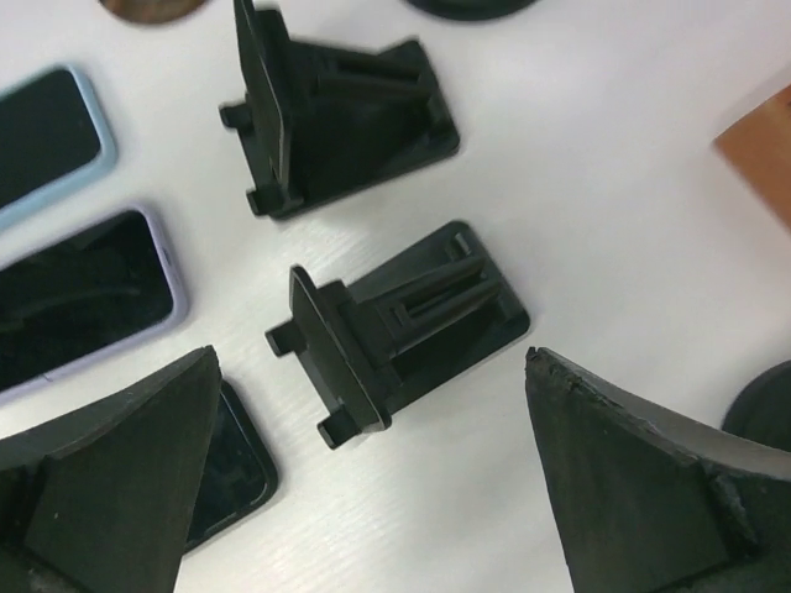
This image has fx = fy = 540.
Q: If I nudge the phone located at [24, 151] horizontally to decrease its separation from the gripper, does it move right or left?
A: Right.
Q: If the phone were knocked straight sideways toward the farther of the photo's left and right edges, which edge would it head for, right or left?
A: Right.
